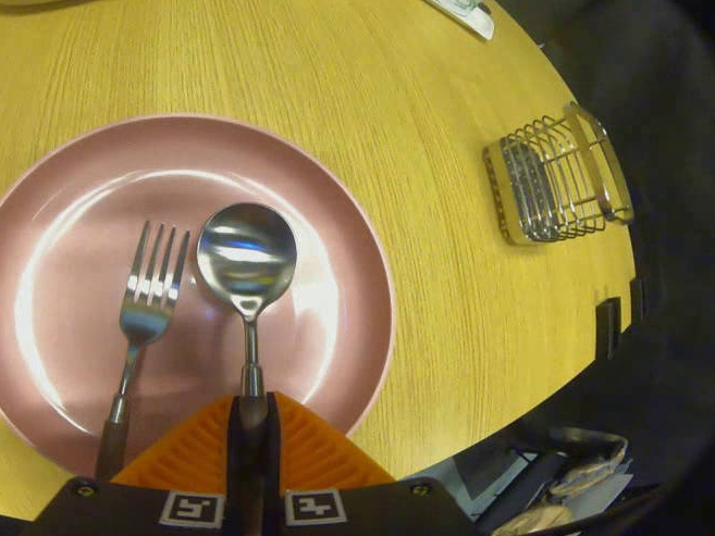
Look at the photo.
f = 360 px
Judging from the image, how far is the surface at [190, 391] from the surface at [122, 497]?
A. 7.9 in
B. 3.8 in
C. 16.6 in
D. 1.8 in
B. 3.8 in
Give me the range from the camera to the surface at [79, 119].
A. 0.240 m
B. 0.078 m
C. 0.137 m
C. 0.137 m
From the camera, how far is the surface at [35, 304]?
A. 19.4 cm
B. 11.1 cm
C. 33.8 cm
B. 11.1 cm
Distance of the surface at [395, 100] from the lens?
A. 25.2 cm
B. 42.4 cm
A. 25.2 cm
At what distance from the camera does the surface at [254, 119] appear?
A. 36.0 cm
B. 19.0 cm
B. 19.0 cm
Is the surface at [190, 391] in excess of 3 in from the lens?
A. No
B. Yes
B. Yes
